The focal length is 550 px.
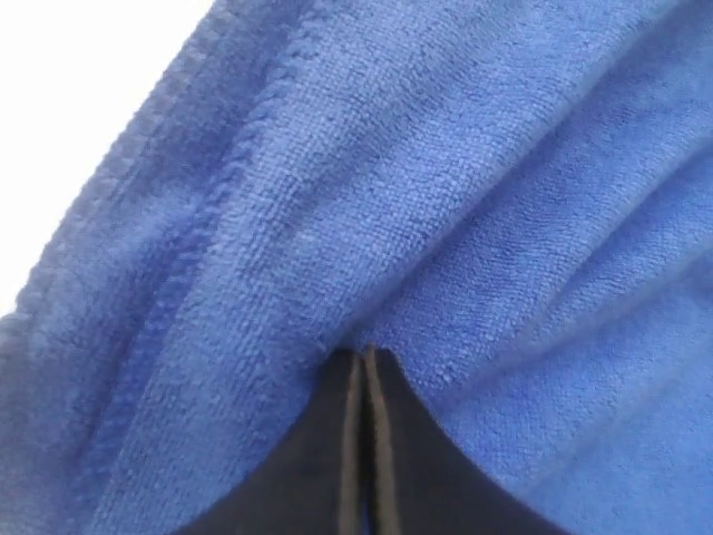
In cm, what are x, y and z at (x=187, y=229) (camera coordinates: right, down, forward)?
(-3.3, -0.3, 10.7)

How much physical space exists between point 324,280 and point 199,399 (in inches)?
1.29

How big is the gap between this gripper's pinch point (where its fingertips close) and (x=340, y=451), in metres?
0.043

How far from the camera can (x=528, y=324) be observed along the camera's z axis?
12.6cm

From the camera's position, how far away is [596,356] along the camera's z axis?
13.9 cm

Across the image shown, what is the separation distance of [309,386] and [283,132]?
0.051 m

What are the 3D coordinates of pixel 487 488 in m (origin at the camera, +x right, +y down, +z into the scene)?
(0.016, 0.030, 0.068)

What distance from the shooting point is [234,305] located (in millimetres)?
105

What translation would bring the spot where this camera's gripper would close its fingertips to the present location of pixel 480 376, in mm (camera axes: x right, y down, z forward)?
(27, -2, 6)

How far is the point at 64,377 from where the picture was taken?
0.335 feet

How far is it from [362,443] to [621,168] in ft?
0.305

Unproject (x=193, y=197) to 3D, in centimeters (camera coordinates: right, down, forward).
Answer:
(-3.2, -0.9, 10.9)

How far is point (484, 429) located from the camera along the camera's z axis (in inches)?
5.01

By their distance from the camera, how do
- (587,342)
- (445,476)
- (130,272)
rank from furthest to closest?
1. (587,342)
2. (130,272)
3. (445,476)

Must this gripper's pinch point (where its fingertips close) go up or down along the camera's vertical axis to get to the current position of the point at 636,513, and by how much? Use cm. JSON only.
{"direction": "down", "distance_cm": 4.0}

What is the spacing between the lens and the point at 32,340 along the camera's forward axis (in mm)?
100

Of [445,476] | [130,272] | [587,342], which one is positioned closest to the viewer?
[445,476]

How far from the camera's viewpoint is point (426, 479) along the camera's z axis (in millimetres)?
70

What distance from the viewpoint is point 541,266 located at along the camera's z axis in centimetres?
12.8

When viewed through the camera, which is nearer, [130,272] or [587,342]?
[130,272]

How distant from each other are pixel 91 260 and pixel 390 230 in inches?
2.25

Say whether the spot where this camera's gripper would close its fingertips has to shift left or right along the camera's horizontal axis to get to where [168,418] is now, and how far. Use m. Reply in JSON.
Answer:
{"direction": "left", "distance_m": 0.037}

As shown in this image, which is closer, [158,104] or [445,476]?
[445,476]

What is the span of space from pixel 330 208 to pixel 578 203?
63 millimetres

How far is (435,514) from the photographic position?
0.204 ft

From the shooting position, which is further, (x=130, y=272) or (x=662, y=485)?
(x=662, y=485)

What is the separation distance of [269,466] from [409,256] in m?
0.053
